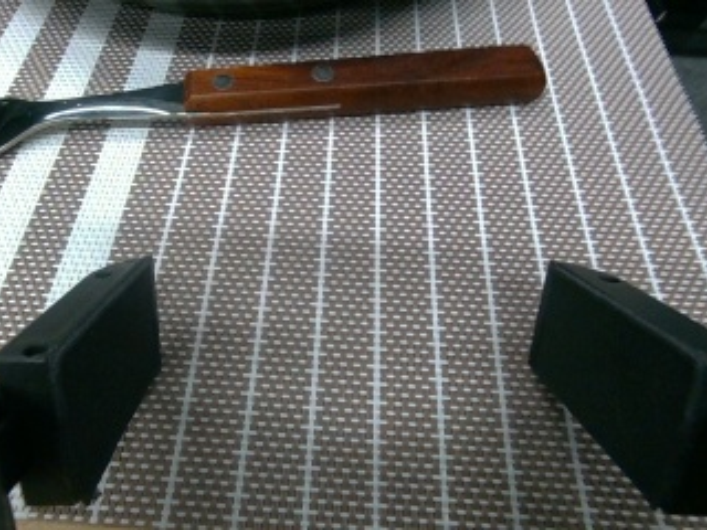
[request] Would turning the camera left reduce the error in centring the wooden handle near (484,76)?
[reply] no
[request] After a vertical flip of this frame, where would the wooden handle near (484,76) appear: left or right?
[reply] right
